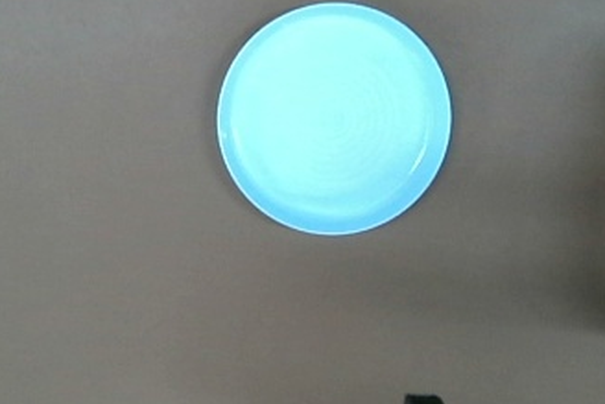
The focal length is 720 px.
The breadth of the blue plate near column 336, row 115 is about 18.7 cm.
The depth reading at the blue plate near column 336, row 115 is 58.3 cm.
